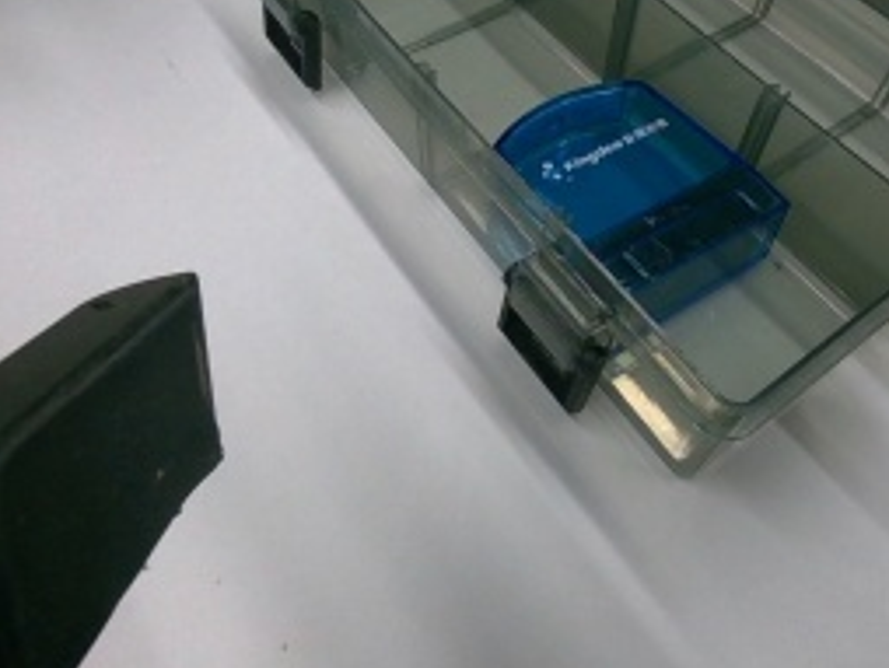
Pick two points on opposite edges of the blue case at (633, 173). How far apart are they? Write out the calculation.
Actual size ≈ 6.3 cm
Opposite edges: (558, 98), (736, 276)
Size in pixels = √((736 - 558)² + (276 - 98)²) = 252 px
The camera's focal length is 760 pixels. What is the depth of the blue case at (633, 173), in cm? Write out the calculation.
Distance = focal length × actual size / size in pixels = 760 × 6.3 / 252 = 19.0 cm
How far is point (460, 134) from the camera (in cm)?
16.3
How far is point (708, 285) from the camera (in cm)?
17.9
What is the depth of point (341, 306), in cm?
18.1
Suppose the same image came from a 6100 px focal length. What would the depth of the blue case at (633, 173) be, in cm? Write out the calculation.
Distance = focal length × actual size / size in pixels = 6100 × 6.3 / 252 = 152.5 cm
